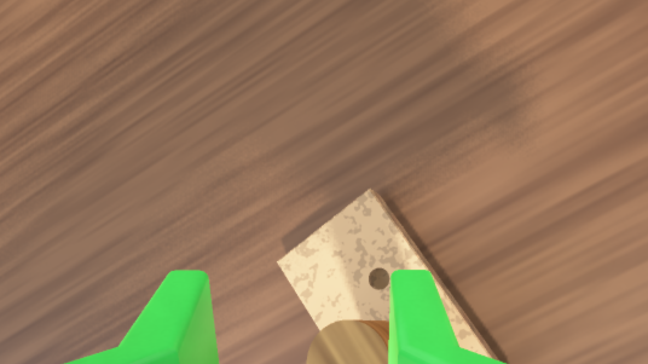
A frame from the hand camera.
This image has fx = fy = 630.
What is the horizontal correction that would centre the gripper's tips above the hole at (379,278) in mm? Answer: 15 millimeters.
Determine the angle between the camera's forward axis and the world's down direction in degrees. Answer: 25 deg.
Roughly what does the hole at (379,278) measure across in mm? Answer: 7 millimeters.
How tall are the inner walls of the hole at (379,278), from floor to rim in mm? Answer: 4 millimeters.
